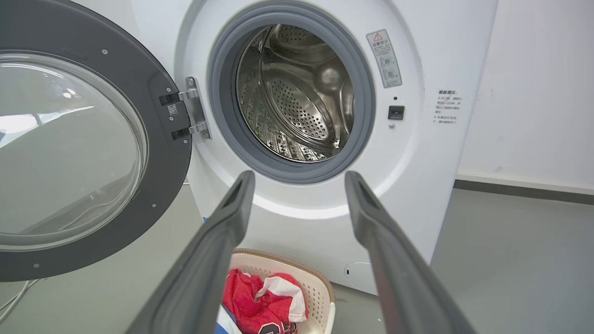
camera-to-surface at (485, 12) distance - 25.1 cm
the surface at (345, 79) range from camera - 71.6 cm
camera depth of the surface at (146, 287) - 65.4 cm
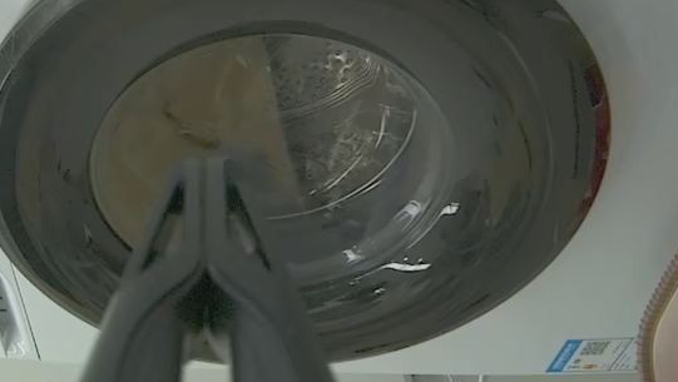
camera-to-surface at (440, 36) distance - 41.5 cm
the surface at (332, 23) range from camera - 40.0 cm
camera depth of the surface at (524, 330) - 72.4 cm
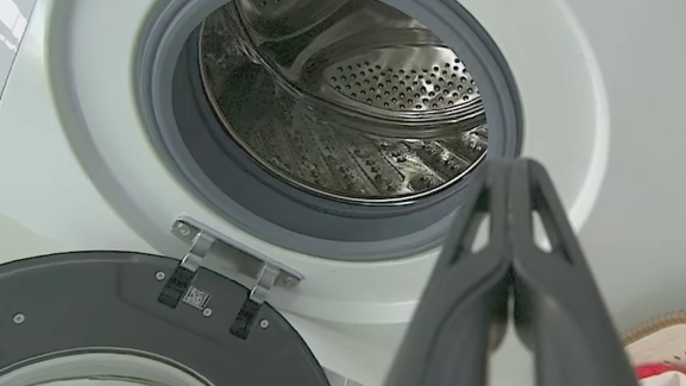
camera-to-surface at (576, 139) distance - 48.6 cm
the surface at (621, 4) range from camera - 38.2 cm
camera depth of the surface at (348, 212) - 69.0 cm
